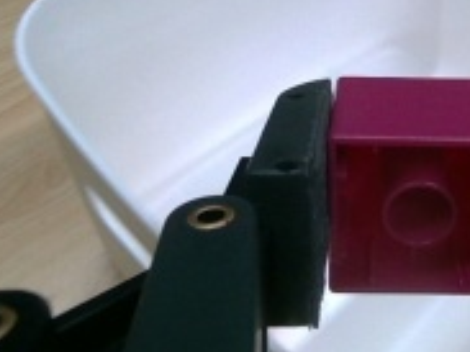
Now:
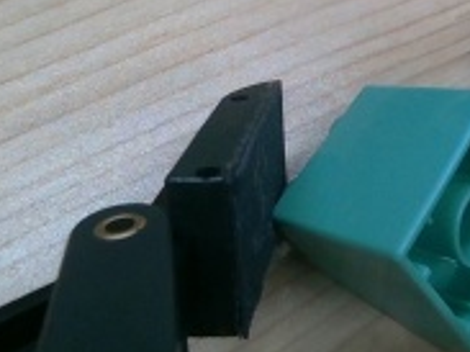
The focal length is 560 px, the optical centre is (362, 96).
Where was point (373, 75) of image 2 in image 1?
out of view
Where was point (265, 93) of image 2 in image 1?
on the gripper
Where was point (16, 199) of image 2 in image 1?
out of view
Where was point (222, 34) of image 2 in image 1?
out of view
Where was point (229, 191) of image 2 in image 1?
on the gripper
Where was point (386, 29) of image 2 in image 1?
out of view
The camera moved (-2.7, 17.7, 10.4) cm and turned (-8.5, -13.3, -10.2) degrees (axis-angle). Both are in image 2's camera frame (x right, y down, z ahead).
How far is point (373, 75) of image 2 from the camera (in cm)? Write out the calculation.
Match in image 1: out of view, so can't triangulate
Depth by eye ≈ 12.4 cm
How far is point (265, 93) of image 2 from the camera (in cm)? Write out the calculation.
Match in image 1: it moves with the camera, so can't triangulate
Depth by eye ≈ 8.8 cm
